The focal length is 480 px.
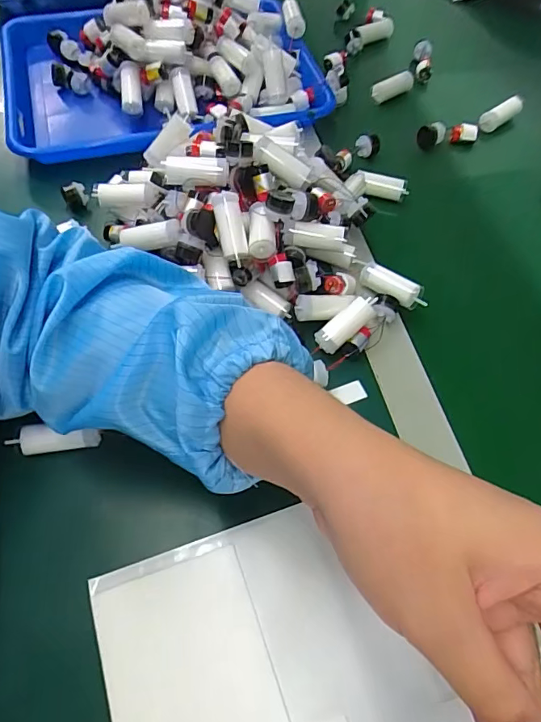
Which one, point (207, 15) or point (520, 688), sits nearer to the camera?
point (520, 688)

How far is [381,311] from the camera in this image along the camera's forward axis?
38.3 centimetres

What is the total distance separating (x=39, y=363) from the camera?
264mm

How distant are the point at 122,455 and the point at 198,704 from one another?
6.06 inches

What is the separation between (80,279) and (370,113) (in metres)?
0.500

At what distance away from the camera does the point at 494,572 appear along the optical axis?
16.8 cm

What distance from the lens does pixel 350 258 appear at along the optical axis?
417 millimetres

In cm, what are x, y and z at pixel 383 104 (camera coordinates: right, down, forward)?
(14.2, -32.3, 60.1)

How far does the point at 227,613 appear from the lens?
0.940 ft

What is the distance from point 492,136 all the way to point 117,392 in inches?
21.38

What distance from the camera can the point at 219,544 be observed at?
0.995ft

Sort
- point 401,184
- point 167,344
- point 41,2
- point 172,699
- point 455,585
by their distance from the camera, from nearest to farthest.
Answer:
1. point 455,585
2. point 167,344
3. point 172,699
4. point 401,184
5. point 41,2

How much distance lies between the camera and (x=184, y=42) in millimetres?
497

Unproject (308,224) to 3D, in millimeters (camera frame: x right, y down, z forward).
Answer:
(31, -110, 385)

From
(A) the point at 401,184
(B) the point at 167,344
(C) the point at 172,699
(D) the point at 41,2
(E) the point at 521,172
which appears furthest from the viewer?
(D) the point at 41,2

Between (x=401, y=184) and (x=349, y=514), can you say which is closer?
(x=349, y=514)

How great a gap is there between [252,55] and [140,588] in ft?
1.683

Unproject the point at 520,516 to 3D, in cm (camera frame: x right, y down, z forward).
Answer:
(9.1, 5.6, 17.3)

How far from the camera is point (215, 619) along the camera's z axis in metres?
0.285

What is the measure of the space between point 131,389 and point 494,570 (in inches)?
6.93

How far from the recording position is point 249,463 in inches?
9.12

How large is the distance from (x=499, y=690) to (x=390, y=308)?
274mm

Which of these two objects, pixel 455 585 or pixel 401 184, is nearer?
pixel 455 585
